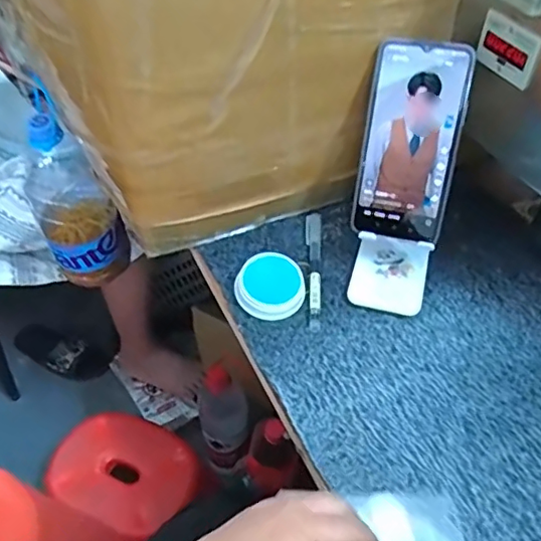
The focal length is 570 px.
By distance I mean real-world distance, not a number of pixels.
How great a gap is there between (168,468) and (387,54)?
78.1cm

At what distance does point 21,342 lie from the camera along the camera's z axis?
4.155ft

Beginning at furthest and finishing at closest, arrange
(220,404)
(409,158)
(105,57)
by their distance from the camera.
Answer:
(220,404), (409,158), (105,57)

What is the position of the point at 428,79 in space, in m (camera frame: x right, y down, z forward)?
(0.128, -0.154, 0.459)

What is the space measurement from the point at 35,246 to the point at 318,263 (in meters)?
0.58

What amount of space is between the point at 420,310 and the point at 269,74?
9.49 inches

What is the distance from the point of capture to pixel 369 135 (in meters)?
0.48

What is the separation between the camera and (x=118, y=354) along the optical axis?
121.3cm

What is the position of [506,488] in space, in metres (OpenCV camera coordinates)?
(0.170, 0.157, 0.410)

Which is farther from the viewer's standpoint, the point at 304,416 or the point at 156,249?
the point at 156,249

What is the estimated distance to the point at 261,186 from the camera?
533 mm

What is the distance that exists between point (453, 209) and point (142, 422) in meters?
0.69

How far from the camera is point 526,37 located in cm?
42.9

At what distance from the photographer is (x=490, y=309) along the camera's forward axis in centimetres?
51.7

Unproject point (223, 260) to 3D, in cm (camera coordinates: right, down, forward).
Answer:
(-4.6, -0.9, 55.7)

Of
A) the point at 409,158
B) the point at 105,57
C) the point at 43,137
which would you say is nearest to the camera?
the point at 105,57

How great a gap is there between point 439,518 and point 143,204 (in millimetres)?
356

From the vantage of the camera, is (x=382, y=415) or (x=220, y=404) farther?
(x=220, y=404)

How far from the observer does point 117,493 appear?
3.134ft

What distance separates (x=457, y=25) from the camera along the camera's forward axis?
492 millimetres

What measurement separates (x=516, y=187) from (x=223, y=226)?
1.072 feet

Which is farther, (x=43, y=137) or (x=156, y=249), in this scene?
(x=43, y=137)

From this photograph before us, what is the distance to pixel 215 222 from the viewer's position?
556mm
